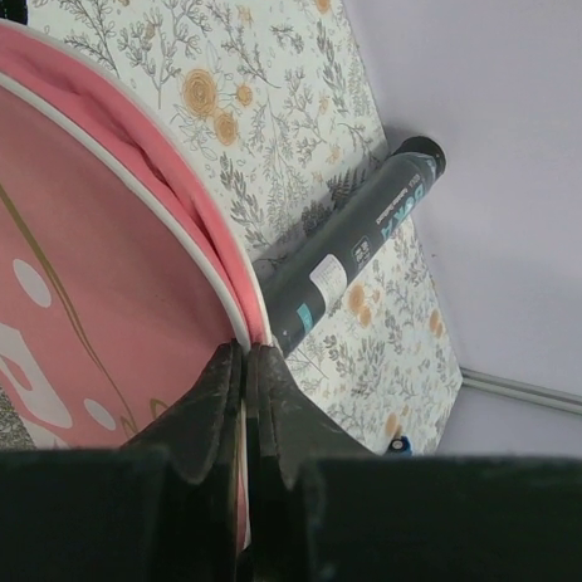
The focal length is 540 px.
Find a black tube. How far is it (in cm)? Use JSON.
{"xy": [321, 268], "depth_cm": 52.5}
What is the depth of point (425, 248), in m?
0.875
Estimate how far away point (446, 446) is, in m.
1.067
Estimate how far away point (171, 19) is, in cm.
41.3
